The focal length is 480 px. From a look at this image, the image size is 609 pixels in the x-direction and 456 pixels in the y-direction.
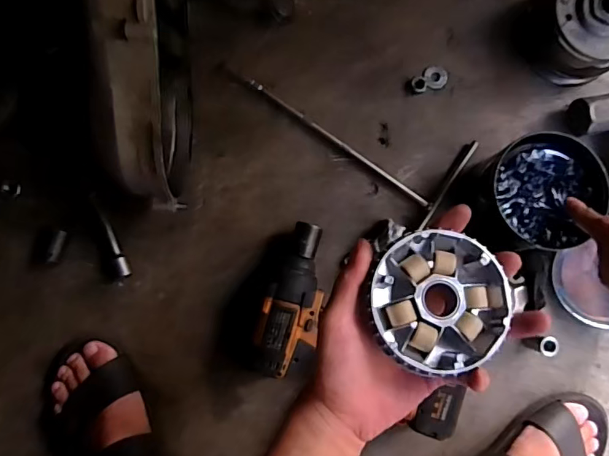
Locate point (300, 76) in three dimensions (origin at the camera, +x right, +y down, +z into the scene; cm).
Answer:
(-0.5, -18.0, 57.9)

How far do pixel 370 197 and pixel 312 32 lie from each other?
0.206 meters

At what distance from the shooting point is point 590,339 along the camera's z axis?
606mm

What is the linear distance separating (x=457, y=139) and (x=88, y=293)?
47.5cm

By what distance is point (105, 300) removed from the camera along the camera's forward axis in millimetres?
555

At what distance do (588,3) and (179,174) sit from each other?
1.610 feet

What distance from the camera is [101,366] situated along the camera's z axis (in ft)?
1.735

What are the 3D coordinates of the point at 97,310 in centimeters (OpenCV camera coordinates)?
(-23.8, 9.5, 55.5)

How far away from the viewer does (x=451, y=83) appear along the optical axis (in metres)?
0.603

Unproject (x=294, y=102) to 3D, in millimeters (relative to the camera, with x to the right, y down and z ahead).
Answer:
(-11, -149, 577)

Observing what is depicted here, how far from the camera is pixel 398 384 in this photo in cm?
33.7

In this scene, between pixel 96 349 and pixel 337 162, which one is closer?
pixel 96 349

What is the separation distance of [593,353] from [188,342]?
1.654 ft

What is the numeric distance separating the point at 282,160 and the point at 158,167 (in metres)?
0.184

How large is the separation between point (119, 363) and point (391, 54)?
18.93 inches

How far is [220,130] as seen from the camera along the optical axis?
0.562 metres

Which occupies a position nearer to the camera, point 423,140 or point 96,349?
point 96,349

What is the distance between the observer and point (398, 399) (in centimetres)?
33.7

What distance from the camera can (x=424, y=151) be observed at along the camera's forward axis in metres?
0.593

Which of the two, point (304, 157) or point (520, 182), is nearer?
point (520, 182)

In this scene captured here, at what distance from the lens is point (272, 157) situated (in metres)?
0.577
